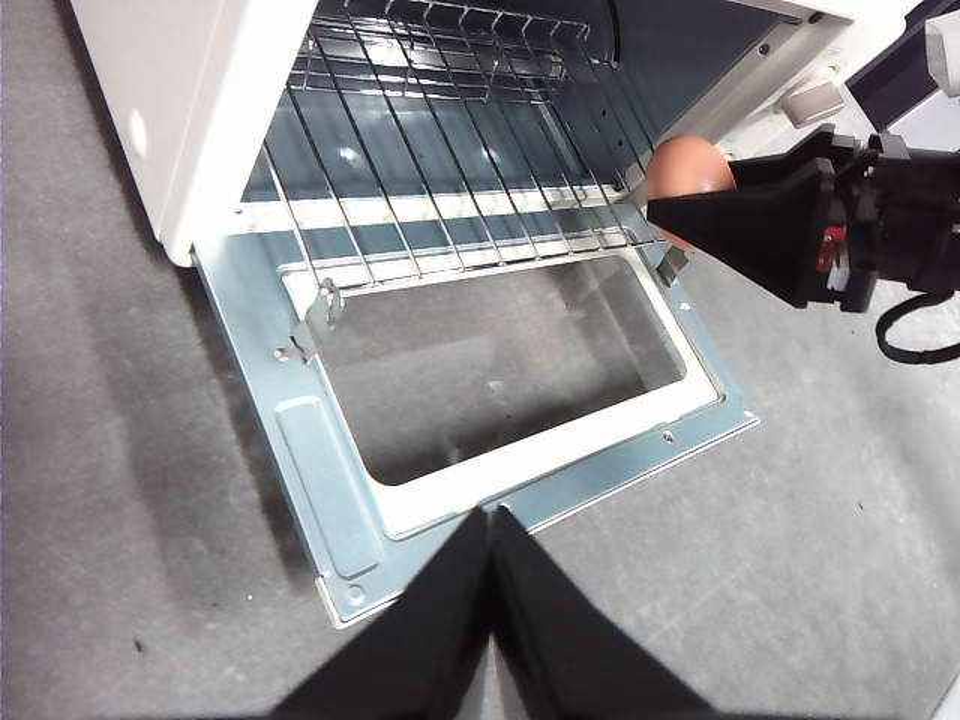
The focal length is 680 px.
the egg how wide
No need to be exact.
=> 38 mm
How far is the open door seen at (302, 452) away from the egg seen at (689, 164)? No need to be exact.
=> 227 mm
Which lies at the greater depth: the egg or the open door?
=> the egg
